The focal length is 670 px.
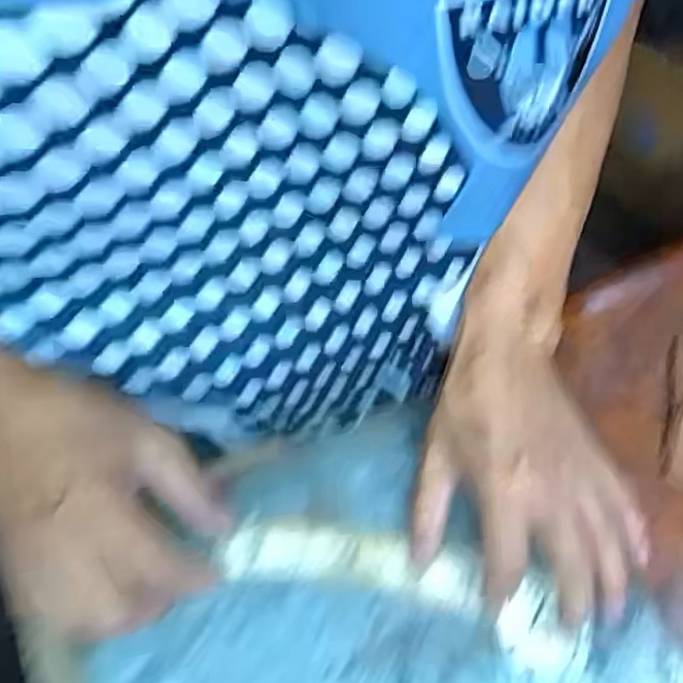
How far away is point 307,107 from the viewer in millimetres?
222

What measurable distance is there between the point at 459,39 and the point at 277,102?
6.0 centimetres

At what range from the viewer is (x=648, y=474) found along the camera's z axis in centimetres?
37.2

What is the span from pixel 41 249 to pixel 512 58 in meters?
0.163

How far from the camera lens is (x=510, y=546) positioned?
31.6 cm

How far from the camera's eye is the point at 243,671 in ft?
1.157

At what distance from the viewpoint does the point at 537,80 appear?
220 mm

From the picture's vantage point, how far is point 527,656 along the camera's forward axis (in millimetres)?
334

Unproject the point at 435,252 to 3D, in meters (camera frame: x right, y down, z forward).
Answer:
(0.041, -0.037, 0.278)

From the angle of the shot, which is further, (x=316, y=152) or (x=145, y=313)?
(x=145, y=313)

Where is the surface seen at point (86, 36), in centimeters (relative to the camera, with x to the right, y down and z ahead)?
(-6.0, -7.6, 18.8)

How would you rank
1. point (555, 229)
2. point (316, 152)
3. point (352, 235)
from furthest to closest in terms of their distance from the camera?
point (555, 229)
point (352, 235)
point (316, 152)

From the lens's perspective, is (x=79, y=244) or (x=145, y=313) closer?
(x=79, y=244)

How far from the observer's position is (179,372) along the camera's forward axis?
0.289 meters

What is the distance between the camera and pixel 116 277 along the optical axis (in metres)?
0.262

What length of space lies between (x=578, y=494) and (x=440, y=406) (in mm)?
85

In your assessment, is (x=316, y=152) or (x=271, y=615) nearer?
(x=316, y=152)

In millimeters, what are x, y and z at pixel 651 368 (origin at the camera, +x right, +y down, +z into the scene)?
(202, 17, 404)

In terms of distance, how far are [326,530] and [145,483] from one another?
3.79 inches

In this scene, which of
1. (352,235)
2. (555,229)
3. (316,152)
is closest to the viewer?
(316,152)

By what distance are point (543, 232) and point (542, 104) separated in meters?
0.115

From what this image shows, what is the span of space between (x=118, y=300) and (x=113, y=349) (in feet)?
0.069

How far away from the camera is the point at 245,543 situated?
1.247ft
